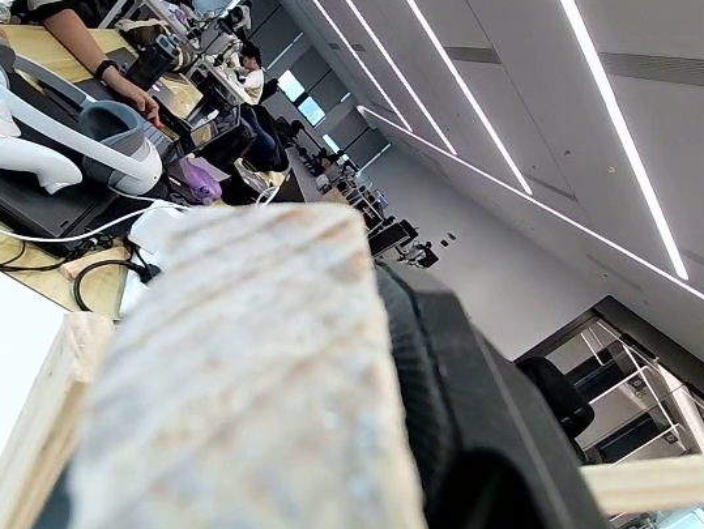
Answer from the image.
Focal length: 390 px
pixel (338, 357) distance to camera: 0.064 m
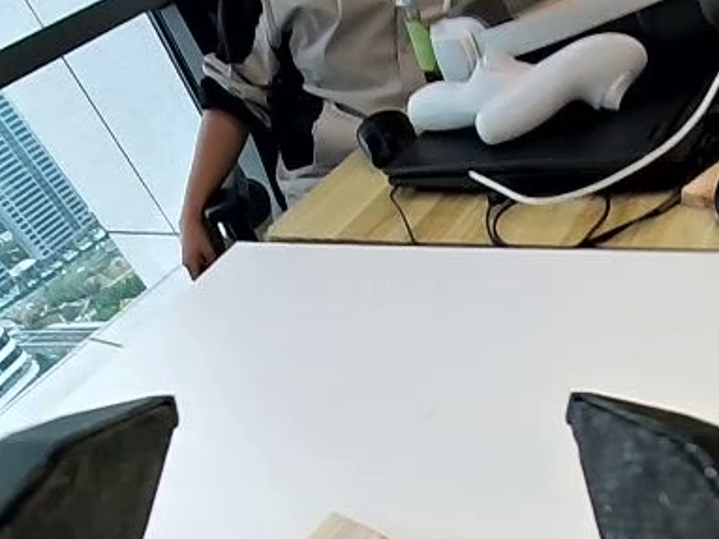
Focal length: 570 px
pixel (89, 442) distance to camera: 0.071 m
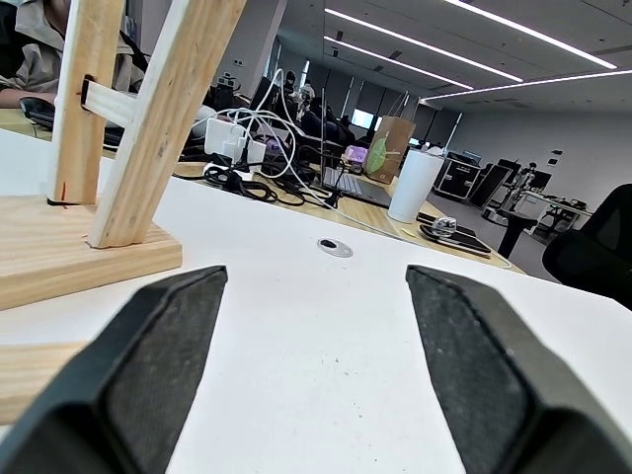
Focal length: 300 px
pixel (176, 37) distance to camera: 0.189 m
